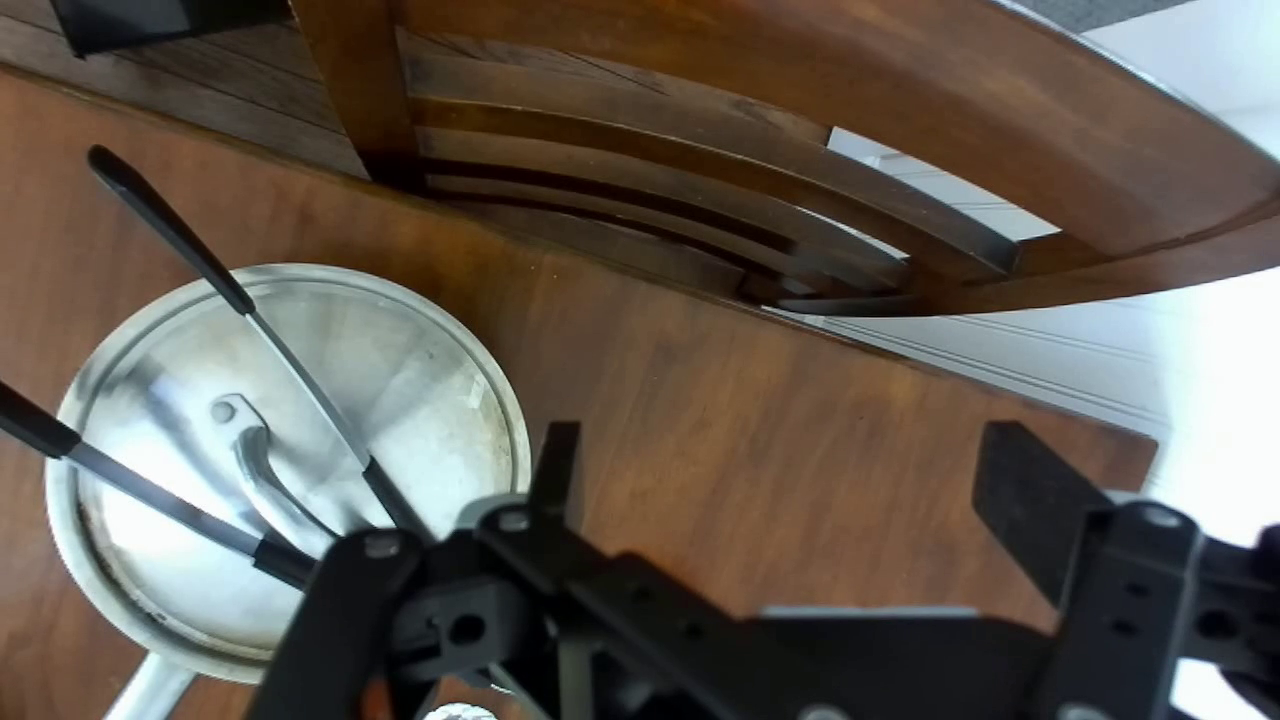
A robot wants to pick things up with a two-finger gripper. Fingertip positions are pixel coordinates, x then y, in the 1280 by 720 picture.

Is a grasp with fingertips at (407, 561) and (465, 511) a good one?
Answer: No

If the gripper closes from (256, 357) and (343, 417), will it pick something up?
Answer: No

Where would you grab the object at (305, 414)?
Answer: [[257, 366], [313, 331]]

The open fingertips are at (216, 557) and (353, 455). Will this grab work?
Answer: No

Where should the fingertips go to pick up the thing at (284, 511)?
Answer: [[231, 490], [307, 443]]

